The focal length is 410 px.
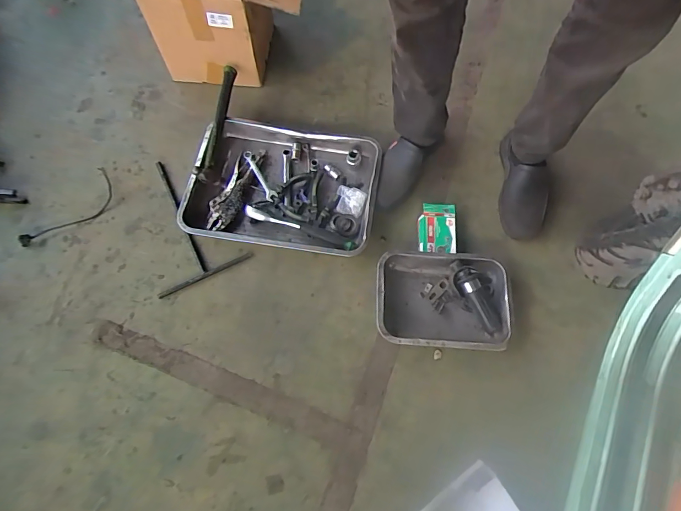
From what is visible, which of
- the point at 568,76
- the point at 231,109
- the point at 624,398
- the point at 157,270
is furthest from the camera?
the point at 231,109

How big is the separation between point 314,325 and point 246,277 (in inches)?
7.08

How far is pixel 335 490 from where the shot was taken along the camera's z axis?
0.699m

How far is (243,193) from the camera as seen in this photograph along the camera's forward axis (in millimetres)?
909

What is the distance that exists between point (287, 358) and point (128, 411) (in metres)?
0.308

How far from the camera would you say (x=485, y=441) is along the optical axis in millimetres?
720

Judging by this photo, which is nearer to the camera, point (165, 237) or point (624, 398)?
point (624, 398)

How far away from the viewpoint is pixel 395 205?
2.865 feet

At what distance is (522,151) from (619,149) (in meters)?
0.326

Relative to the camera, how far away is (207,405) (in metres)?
0.756

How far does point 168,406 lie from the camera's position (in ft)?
2.451

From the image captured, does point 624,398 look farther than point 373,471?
No

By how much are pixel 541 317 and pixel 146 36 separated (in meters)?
1.155

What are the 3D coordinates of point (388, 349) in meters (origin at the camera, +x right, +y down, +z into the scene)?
(0.093, 0.182, 0.792)

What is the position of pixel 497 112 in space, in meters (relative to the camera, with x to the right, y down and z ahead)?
(0.391, -0.356, 1.016)

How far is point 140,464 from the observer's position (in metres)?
0.713

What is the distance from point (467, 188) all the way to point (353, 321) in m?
0.401

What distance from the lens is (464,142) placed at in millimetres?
969

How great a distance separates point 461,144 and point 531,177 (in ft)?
0.595

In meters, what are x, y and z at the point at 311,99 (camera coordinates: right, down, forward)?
(-0.072, -0.379, 0.994)

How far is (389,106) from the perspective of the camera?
40.57 inches

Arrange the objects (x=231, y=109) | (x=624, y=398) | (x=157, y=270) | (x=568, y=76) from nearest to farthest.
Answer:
1. (x=624, y=398)
2. (x=568, y=76)
3. (x=157, y=270)
4. (x=231, y=109)

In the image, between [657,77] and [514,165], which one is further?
[657,77]
